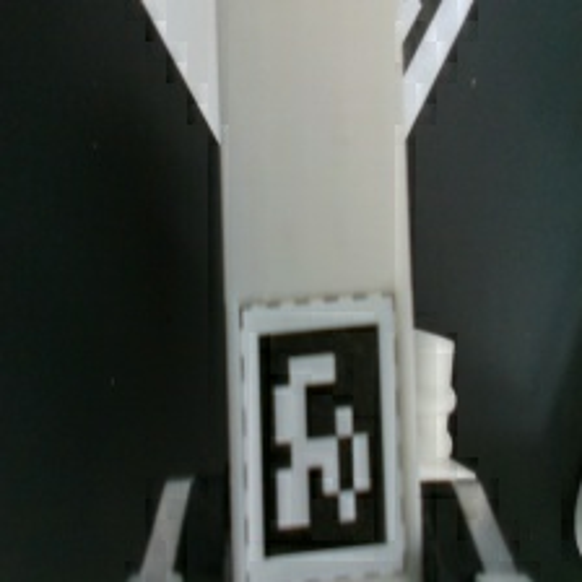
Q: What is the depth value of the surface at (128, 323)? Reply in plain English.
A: The camera is 134 mm from the surface at (128, 323).
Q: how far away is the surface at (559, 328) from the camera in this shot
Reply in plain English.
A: Close to 209 mm.
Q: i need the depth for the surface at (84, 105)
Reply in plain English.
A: Roughly 129 mm.
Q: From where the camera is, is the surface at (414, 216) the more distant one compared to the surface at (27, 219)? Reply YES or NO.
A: YES.
